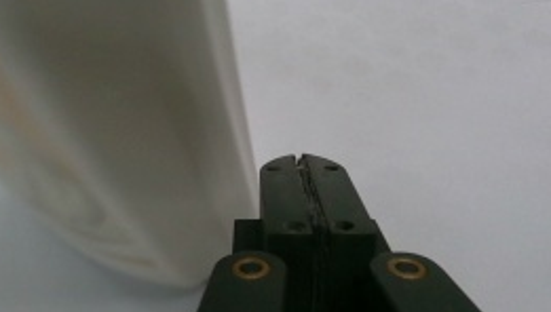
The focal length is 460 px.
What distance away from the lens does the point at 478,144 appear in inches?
6.63

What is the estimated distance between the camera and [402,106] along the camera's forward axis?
0.178m

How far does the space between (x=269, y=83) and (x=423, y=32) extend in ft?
0.228

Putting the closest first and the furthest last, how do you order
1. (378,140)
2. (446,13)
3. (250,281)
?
(250,281), (378,140), (446,13)

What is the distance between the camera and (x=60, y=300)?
143 millimetres

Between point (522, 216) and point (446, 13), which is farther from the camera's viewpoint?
point (446, 13)

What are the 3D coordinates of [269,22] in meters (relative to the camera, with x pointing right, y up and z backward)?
(-0.003, 0.058, -0.202)

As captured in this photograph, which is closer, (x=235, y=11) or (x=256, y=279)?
(x=256, y=279)

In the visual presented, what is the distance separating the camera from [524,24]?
0.645 feet

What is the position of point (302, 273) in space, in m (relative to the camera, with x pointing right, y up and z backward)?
(0.005, -0.021, -0.080)

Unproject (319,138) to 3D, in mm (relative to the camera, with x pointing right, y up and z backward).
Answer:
(16, 7, -172)

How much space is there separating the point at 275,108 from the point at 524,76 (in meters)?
0.098

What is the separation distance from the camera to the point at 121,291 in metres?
0.144

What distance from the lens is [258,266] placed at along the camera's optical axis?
2.86 inches

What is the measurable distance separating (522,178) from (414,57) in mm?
62

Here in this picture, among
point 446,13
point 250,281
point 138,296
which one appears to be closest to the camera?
point 250,281

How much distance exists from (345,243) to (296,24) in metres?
0.142

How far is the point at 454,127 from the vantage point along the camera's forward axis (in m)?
0.172

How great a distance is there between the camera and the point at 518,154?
0.543ft

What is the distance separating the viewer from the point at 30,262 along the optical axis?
0.492ft

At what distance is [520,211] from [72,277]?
0.492 feet

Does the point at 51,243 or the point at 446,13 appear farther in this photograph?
the point at 446,13

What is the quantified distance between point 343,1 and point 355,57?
0.033 metres
